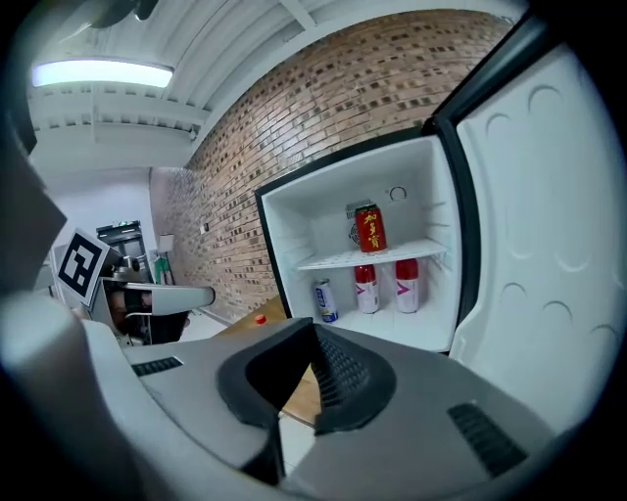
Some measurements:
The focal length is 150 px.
(1) Compared with the red can @ (368, 228), is the blue-white can @ (322, 299) farther from the camera?
Solution: yes
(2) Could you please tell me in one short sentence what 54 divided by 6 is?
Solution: 54 divided by 6 is 9.
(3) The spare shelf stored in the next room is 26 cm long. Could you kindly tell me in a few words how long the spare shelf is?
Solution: 26 cm long
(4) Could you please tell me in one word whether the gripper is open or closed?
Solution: Open
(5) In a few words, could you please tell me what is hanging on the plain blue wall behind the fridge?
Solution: The wall is brick, not plain blue.
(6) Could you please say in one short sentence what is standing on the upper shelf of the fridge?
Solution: A red can with yellow writing is on the upper shelf.
